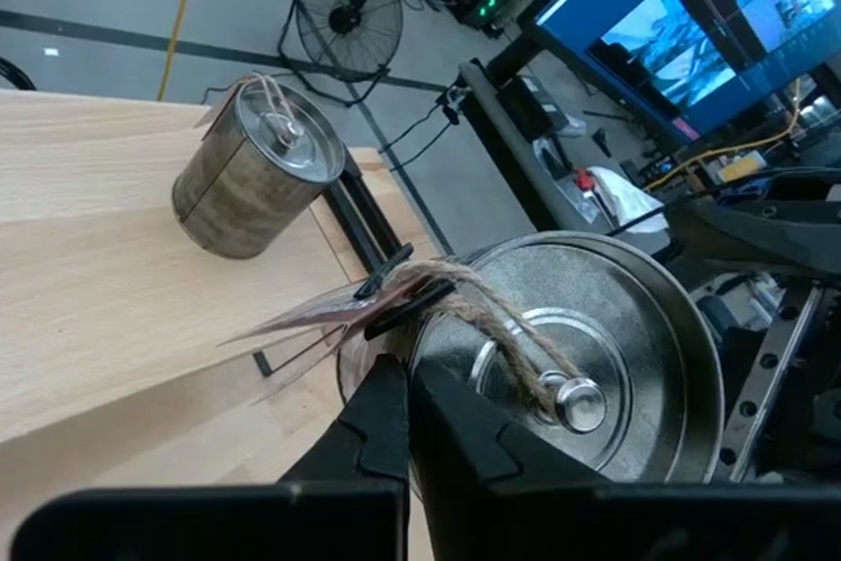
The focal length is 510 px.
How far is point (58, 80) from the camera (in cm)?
153.9
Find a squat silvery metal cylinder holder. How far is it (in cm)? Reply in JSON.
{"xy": [267, 161], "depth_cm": 27.5}
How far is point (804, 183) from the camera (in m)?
0.216
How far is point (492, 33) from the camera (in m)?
3.994
